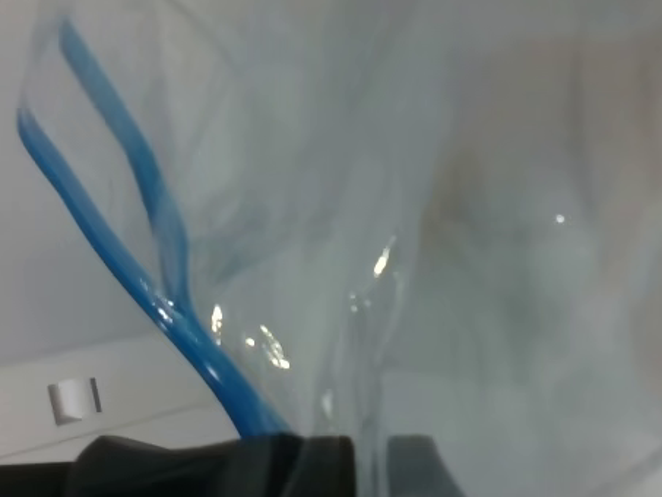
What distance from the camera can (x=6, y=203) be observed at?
880mm

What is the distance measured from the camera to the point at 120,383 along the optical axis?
156.8 centimetres

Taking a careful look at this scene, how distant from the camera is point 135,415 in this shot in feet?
5.285

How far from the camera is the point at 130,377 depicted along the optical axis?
156.7cm

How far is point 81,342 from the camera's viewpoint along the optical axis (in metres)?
1.001

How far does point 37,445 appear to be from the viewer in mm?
1595
